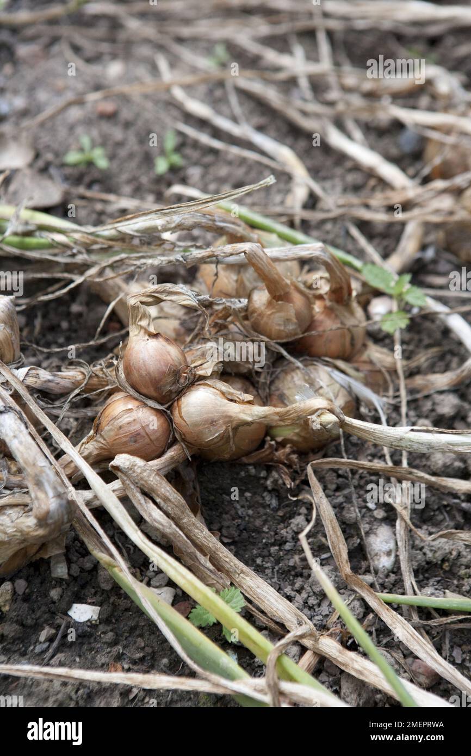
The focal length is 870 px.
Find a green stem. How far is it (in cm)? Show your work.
Pixel: (182, 631)
Endpoints: (93, 551), (265, 705)
Span in the image = √((265 − 93)² + (705 − 551)²) = 231 px
Physical span ≈ 9.5 cm
Distance = focal length × physical span / span in the image = 870 × 9.5 / 231 = 35.8 cm
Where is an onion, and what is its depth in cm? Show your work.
Pixel: (235, 419)
Endpoints: (173, 422), (342, 416)
Span in the image = √((342 − 173)² + (422 − 416)²) = 169 px
Physical span ≈ 7.6 cm
Distance = focal length × physical span / span in the image = 870 × 7.6 / 169 = 39.1 cm
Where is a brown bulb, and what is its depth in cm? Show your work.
Pixel: (124, 432)
Endpoints: (62, 457), (166, 417)
Span in the image = √((166 − 62)² + (457 − 417)²) = 111 px
Physical span ≈ 5.0 cm
Distance = focal length × physical span / span in the image = 870 × 5.0 / 111 = 39.2 cm
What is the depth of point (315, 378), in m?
0.43
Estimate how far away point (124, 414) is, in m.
0.39
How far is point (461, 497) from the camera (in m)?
0.44
